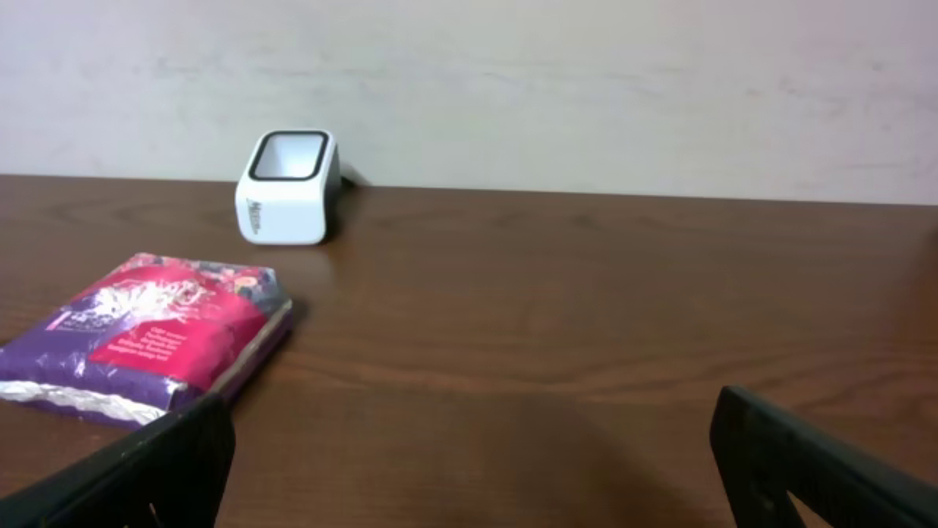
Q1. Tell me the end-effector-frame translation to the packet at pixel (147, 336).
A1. left 18.5 centimeters / down 8.2 centimeters / forward 15.8 centimeters

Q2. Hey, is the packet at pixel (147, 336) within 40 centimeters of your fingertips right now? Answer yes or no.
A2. yes

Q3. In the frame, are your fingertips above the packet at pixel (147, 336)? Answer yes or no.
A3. no

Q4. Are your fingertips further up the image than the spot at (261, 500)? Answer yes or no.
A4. yes

